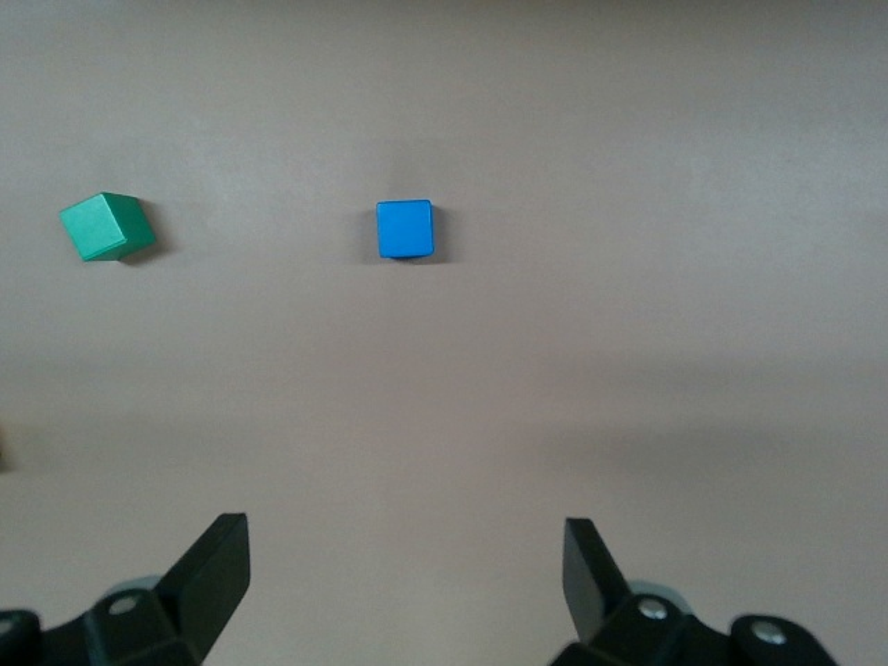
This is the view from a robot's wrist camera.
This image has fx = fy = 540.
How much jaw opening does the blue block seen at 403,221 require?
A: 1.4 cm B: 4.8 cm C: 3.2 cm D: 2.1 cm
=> B
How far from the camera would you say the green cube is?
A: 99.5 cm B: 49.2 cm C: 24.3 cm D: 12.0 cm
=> B
